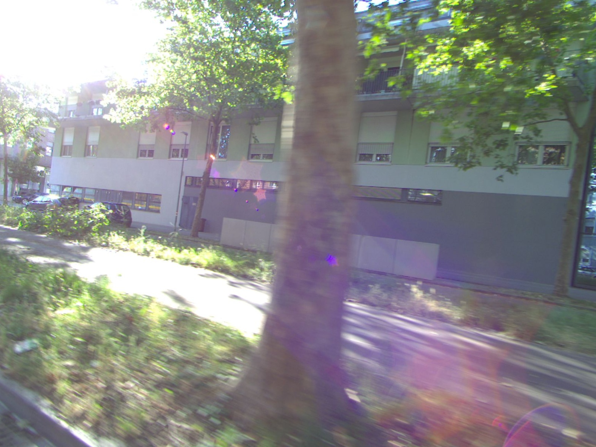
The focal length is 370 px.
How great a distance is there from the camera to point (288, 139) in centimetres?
232

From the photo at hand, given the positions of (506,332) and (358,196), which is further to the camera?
(506,332)

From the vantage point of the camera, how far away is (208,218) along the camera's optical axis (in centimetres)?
2587

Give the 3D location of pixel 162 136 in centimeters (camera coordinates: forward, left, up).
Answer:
(2870, 1074, 662)

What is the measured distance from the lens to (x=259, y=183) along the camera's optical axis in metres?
25.0

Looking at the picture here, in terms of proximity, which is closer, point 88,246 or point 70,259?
point 70,259

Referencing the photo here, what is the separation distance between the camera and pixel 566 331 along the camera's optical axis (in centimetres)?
601

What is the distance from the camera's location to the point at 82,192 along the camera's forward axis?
33310 millimetres

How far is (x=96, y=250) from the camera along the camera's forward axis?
9.12 meters

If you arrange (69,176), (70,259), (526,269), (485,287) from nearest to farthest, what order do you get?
(70,259)
(485,287)
(526,269)
(69,176)

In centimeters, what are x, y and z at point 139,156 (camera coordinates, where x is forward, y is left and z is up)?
(3007, 1324, 539)

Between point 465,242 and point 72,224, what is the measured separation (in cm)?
1683

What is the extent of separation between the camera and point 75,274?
17.6ft

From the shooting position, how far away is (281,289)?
22.8 feet

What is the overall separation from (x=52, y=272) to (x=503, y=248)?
702 inches

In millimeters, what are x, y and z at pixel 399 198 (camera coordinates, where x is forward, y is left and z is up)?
(19867, -5339, 1261)

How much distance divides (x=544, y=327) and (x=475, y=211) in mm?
13232

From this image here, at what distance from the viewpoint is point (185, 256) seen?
8.81 m

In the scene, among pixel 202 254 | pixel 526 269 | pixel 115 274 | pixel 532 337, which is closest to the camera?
pixel 532 337

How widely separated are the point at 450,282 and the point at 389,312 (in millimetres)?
8734

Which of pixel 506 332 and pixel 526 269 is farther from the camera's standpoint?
pixel 526 269

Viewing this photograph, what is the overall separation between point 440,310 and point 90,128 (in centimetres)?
3634

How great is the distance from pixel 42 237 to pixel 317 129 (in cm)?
1152
